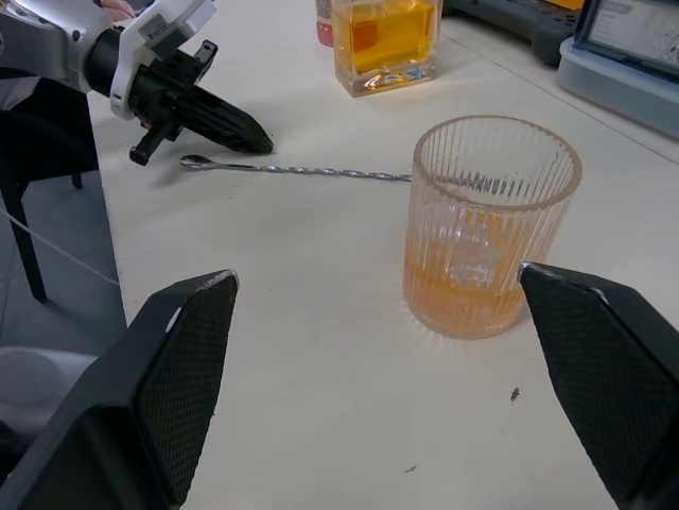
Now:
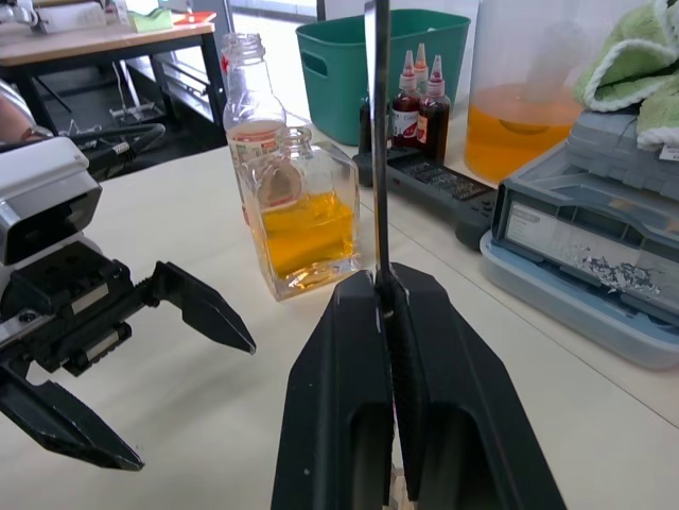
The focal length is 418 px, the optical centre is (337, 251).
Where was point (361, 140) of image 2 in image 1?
out of view
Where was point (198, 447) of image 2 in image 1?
[291, 187]
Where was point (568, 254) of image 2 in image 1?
[655, 46]
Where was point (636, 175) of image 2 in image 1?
out of view
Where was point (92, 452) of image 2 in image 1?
moved
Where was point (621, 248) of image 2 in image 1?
out of view
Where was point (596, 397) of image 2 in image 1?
[661, 173]
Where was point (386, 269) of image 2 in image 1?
on the gripper
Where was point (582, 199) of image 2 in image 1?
out of view
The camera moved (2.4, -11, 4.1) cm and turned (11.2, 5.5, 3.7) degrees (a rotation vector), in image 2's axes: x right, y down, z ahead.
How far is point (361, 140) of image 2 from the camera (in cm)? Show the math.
In image 1: out of view, so can't triangulate
Estimated depth ≈ 54.0 cm
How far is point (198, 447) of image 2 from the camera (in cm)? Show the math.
In image 1: (291, 187)
Lens distortion: small
Without the rotation = (291, 187) rotated by (-11.2, -5.5, -3.7) degrees = (249, 273)
Shift in y = 273 - 447 = -174 px
Pixels from centre = 273 - 251 = 22 px
Depth = (focal length × move down - pixels from centre × move ahead) / shift = (418 × (-11) - 22 × 4.1) / (-174) = (-4598 - 90.2) / (-174) = -4688.2 / (-174) = 26.9 cm
